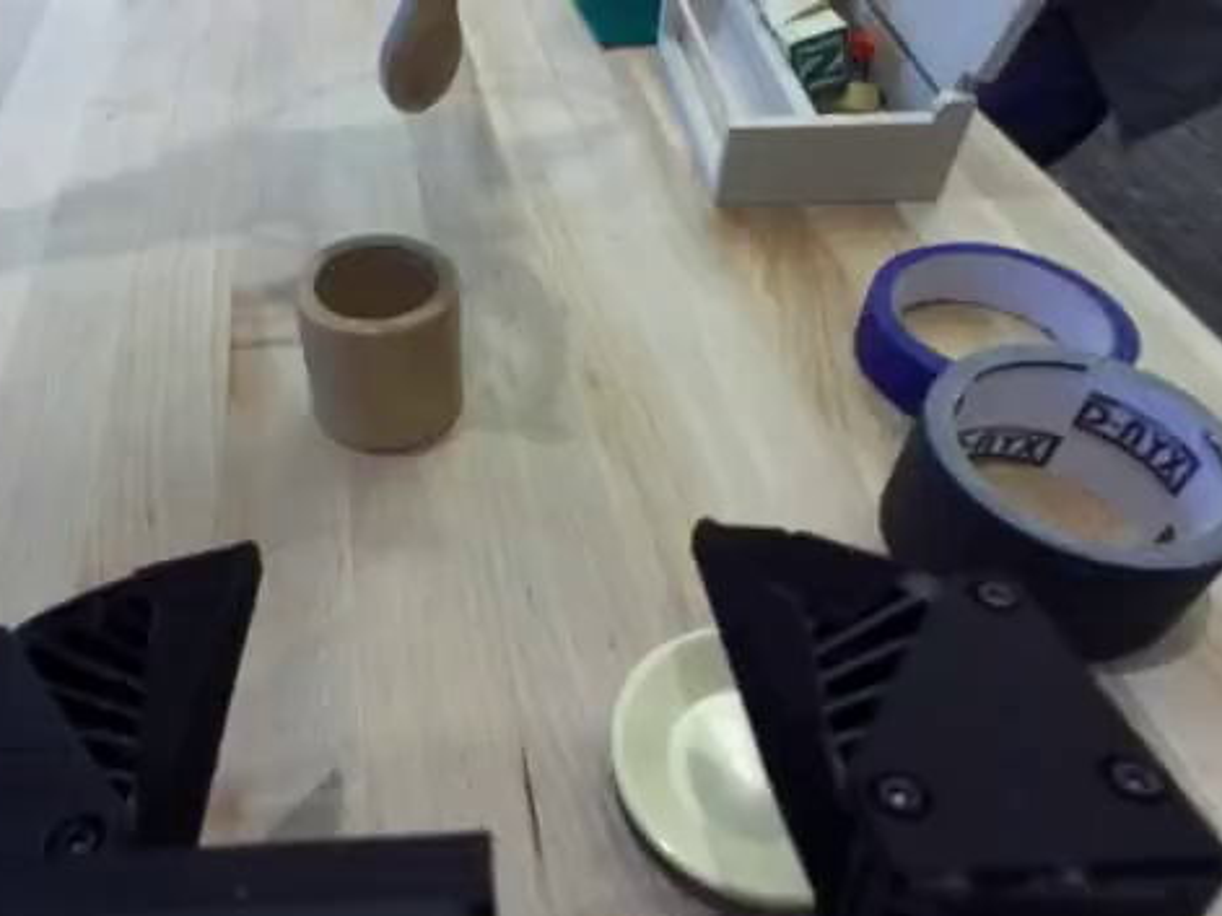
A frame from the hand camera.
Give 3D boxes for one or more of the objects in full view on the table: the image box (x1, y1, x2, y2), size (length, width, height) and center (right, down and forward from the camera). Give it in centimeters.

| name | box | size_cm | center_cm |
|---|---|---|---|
| brown cardboard cup | [298, 236, 462, 454] | [5.8, 5.3, 5.6] | [-8.2, -3.9, 34.0] |

